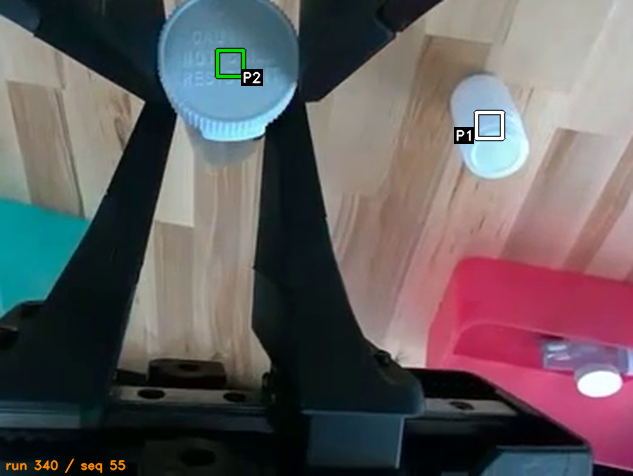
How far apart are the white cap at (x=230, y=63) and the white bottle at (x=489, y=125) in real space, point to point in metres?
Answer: Looks like 0.214 m.
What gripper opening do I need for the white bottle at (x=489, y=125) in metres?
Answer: It's about 0.032 m across.
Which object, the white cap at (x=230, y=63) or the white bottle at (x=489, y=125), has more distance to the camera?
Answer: The white bottle is more distant.
